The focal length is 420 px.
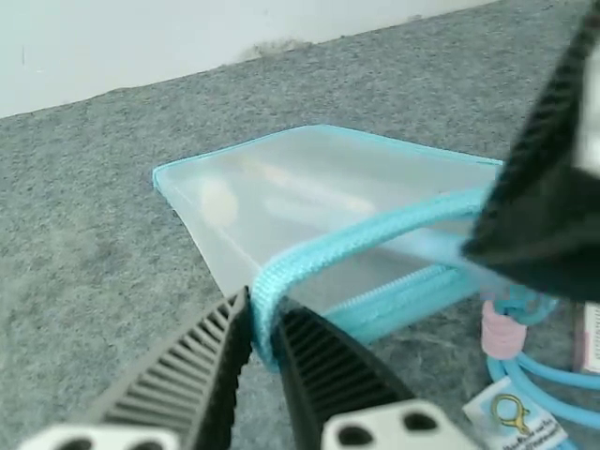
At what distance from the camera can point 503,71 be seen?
1.056ft

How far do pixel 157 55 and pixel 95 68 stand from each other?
56mm

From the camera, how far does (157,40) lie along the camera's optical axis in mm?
382

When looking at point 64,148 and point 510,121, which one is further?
point 64,148

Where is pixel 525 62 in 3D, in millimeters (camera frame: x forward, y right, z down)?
(325, 174, -126)

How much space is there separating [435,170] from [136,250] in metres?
0.184

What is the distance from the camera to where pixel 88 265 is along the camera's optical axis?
253 mm

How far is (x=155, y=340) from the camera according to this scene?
0.212 m

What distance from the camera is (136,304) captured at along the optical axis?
22.9 centimetres

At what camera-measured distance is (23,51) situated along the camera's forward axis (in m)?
0.361

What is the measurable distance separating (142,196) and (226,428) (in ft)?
0.741

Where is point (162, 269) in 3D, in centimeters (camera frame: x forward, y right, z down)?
(24.3, -7.8, 2.4)

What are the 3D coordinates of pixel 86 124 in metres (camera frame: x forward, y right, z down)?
(0.361, -0.180, -0.087)

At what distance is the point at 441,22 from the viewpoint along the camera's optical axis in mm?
392

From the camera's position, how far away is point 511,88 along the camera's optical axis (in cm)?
30.6

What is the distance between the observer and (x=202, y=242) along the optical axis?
24.8 cm

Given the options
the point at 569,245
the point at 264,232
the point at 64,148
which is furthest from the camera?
the point at 64,148

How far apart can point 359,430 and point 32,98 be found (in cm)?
43.3

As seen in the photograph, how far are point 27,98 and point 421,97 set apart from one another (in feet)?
1.140

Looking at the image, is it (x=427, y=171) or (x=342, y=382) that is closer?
(x=342, y=382)

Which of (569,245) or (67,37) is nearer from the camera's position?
(569,245)

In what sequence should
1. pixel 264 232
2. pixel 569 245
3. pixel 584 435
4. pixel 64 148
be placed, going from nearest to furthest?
1. pixel 569 245
2. pixel 584 435
3. pixel 264 232
4. pixel 64 148
